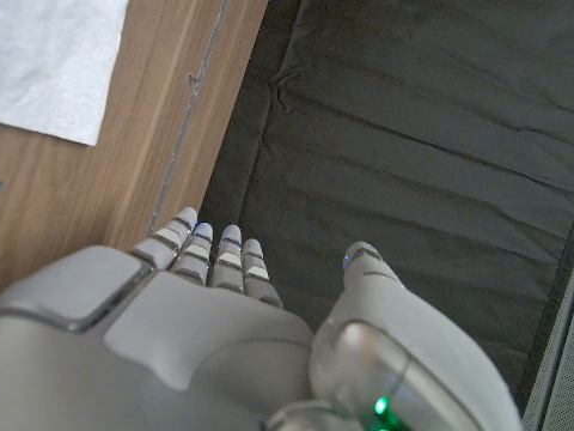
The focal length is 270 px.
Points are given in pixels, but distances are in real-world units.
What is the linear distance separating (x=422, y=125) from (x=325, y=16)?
1.021 ft

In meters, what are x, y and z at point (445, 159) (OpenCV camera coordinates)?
(0.351, -0.115, 0.659)

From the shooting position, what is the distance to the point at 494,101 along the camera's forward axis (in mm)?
675

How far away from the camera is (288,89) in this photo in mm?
604

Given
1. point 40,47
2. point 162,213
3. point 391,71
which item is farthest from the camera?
point 391,71

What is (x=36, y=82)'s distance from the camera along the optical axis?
3.97 inches

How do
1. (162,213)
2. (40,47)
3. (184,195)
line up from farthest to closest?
(184,195)
(162,213)
(40,47)

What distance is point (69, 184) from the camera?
14.3 cm

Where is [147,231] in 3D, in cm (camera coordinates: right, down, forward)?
(-16.2, 1.7, 28.8)

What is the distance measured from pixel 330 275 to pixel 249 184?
265 millimetres

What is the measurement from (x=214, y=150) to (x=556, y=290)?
2.729ft

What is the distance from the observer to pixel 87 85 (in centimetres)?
13.1

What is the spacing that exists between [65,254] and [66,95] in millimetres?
94

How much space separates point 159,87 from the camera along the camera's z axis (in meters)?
0.220

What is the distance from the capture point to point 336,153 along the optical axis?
0.620m

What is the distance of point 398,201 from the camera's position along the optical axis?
0.642 meters

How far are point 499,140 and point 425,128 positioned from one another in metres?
0.172

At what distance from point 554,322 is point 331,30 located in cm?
80.2

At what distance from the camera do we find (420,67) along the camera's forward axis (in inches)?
25.59

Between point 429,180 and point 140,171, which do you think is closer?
point 140,171

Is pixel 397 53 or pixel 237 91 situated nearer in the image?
pixel 237 91

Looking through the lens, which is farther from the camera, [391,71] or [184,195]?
[391,71]

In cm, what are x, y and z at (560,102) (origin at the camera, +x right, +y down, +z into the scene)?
(60.9, -23.4, 69.7)
